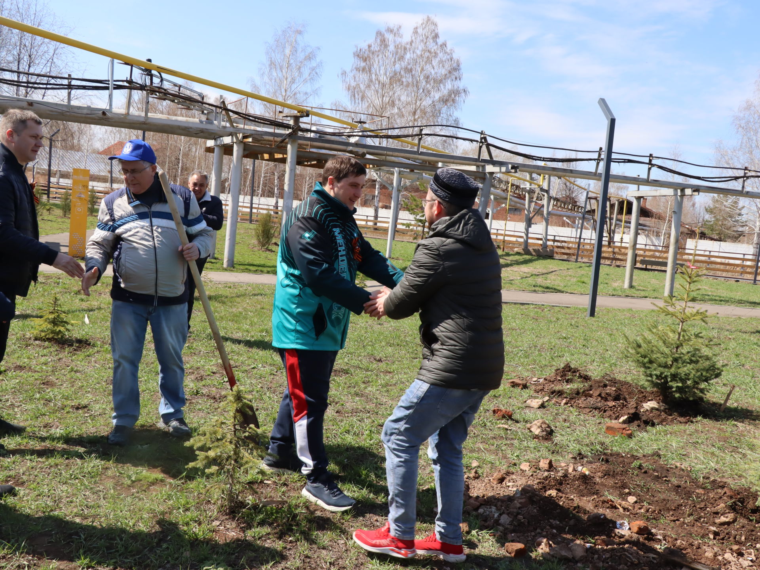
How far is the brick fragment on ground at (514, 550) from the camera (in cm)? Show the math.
Opposite edges: (504, 549), (526, 549)
Actual size ≈ 11.6 cm
Apparent size = 526 - 504 = 22 px
Focal length ≈ 570 px
Distance from the camera = focal length * actual size / apparent size = 570 * 11.6 / 22 = 300.5 cm
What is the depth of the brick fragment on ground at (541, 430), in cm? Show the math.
Opposite edges: (533, 421), (550, 437)
Actual size ≈ 19.4 cm
Apparent size = sqrt((550 - 533)^2 + (437 - 421)^2) = 23 px
Distance from the camera = focal length * actual size / apparent size = 570 * 19.4 / 23 = 480.8 cm
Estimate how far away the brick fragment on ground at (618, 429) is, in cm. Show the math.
Opposite edges: (604, 427), (632, 431)
Actual size ≈ 24.2 cm
Apparent size = sqrt((632 - 604)^2 + (431 - 427)^2) = 28 px
Distance from the camera = focal length * actual size / apparent size = 570 * 24.2 / 28 = 492.6 cm
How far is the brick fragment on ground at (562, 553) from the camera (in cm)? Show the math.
Opposite edges: (549, 553), (571, 553)
Actual size ≈ 11.8 cm
Apparent size = 571 - 549 = 22 px
Distance from the camera = focal length * actual size / apparent size = 570 * 11.8 / 22 = 305.7 cm
